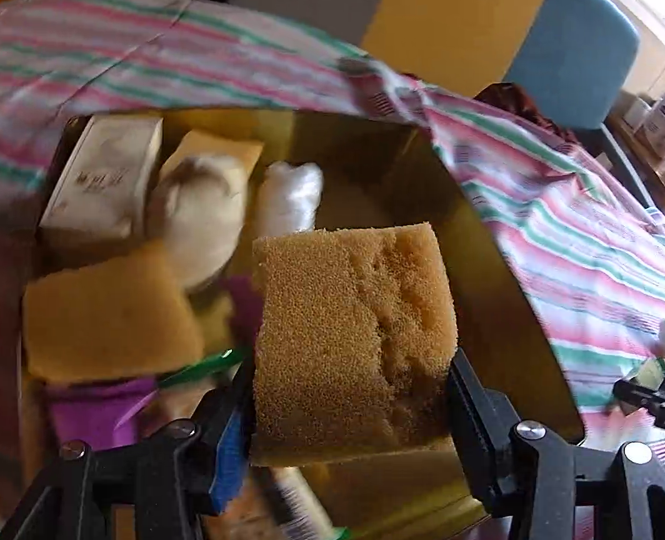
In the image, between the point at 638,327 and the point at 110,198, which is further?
the point at 638,327

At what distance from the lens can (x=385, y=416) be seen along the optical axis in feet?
0.311

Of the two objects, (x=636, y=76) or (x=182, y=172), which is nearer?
(x=182, y=172)

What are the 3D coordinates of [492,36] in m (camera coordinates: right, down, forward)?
(0.397, -0.586, 0.777)

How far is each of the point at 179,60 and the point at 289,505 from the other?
40.6 centimetres

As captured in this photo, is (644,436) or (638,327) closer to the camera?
(644,436)

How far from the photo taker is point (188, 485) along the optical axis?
65mm

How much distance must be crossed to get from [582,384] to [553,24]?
3.087 ft

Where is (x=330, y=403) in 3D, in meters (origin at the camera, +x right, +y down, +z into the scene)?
(-0.001, 0.034, 0.094)

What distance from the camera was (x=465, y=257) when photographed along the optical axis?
268 millimetres

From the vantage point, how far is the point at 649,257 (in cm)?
48.8

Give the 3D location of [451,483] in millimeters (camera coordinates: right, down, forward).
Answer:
(68, 127, 194)

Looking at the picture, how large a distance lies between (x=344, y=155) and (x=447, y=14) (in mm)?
745

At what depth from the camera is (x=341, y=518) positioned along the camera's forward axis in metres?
0.168

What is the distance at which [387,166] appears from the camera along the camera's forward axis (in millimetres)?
323

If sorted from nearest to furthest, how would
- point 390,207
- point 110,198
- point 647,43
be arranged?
1. point 110,198
2. point 390,207
3. point 647,43

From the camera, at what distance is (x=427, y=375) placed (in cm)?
9.9

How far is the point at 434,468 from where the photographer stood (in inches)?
7.77

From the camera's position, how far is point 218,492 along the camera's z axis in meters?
0.067

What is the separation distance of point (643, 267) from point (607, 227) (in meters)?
0.094

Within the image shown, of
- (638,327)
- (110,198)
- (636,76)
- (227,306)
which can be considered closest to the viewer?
(110,198)

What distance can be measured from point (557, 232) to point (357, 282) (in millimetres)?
385

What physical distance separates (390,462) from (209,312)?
13.2 cm
